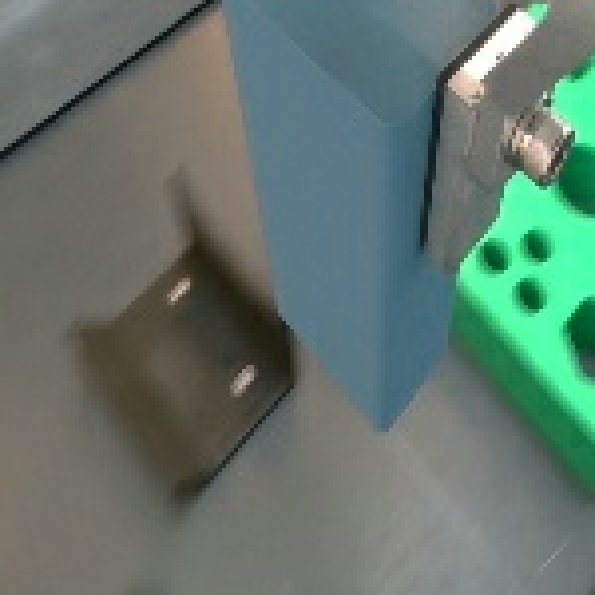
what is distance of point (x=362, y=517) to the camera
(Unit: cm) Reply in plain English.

It's roughly 41.0 centimeters from the lens.

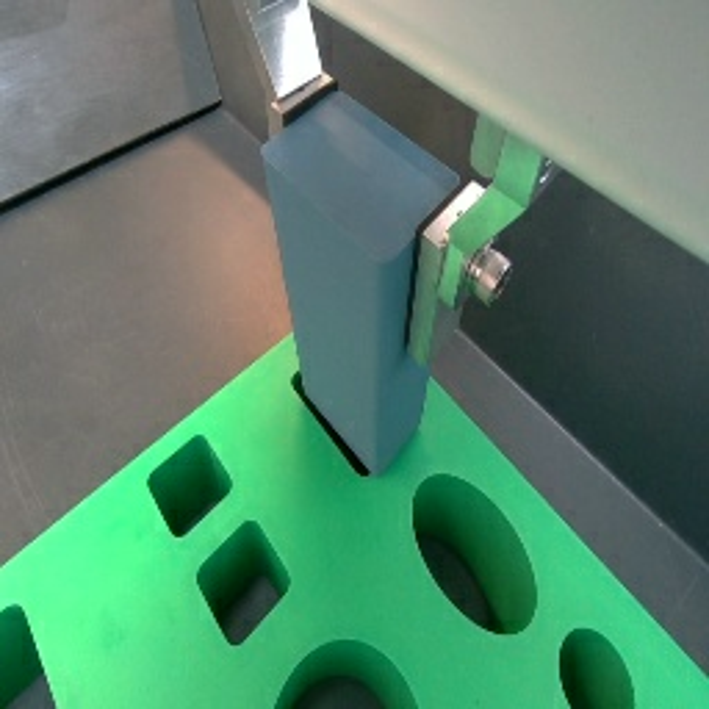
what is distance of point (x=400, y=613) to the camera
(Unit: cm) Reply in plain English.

It's roughly 16.0 centimeters from the lens.

